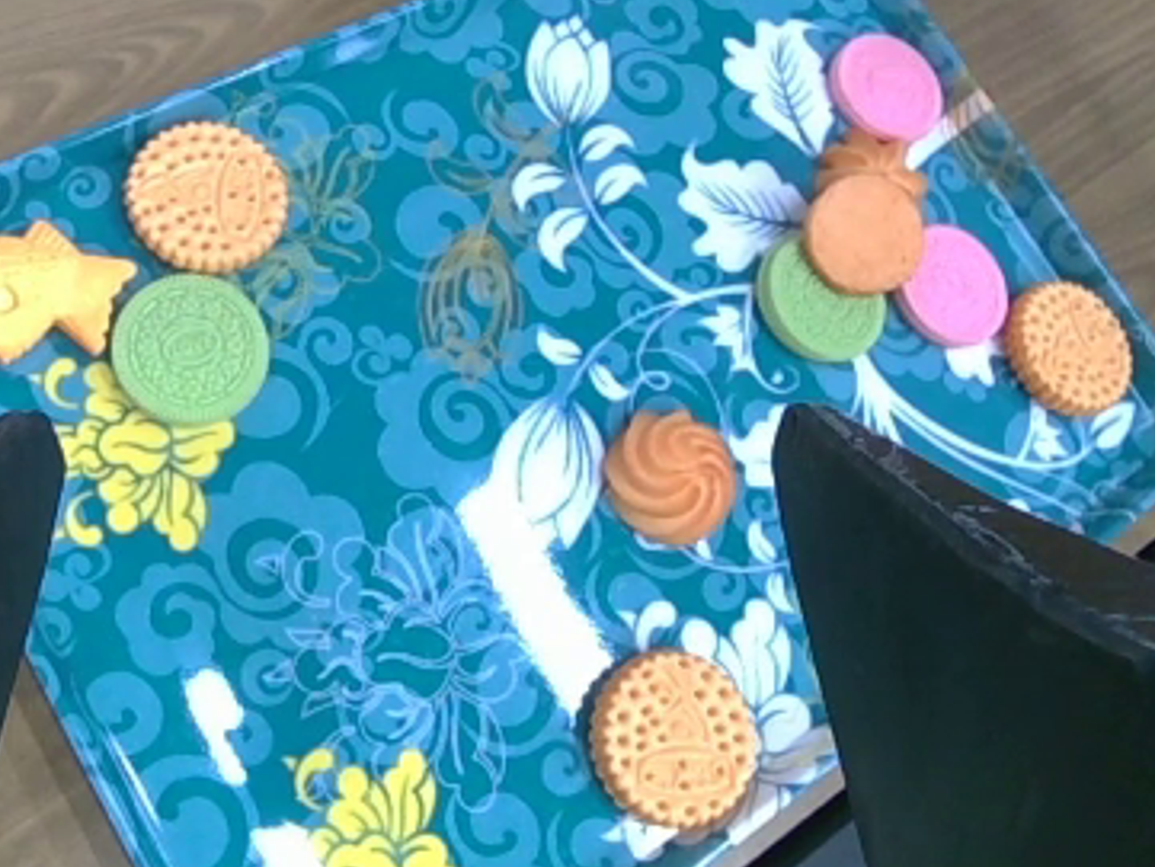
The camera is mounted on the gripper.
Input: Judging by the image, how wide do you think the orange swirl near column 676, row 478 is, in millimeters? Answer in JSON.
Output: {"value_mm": 40}
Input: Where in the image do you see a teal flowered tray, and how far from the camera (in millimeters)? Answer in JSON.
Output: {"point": [449, 247], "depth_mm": 394}
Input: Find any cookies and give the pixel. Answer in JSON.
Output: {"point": [209, 193]}
